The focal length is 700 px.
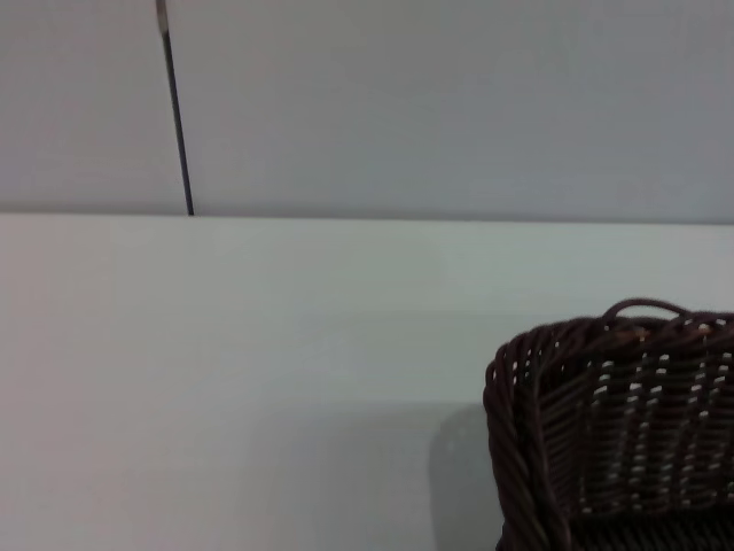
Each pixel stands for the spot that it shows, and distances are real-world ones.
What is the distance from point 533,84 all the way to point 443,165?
0.10 metres

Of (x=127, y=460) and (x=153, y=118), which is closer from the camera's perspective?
(x=127, y=460)

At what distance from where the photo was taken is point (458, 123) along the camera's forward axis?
0.54 metres

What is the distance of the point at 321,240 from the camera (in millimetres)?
571

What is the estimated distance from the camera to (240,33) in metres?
0.48

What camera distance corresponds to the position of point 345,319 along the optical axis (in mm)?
501

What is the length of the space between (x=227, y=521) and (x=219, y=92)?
30.3 centimetres

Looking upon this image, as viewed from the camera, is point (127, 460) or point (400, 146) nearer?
point (127, 460)

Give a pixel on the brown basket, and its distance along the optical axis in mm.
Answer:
[619, 437], 368 mm

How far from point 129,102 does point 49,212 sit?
138 millimetres

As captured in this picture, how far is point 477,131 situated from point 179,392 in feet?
0.97

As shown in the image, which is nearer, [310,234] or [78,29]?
[78,29]

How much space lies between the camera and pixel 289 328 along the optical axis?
19.40 inches

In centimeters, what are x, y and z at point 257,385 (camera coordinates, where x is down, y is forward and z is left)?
(6.9, 45.4, 6.6)

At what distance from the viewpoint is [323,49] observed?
493 mm

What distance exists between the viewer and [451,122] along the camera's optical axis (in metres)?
0.54

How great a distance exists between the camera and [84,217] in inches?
22.95

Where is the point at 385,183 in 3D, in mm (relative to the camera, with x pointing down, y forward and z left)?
(-80, 581, -22)
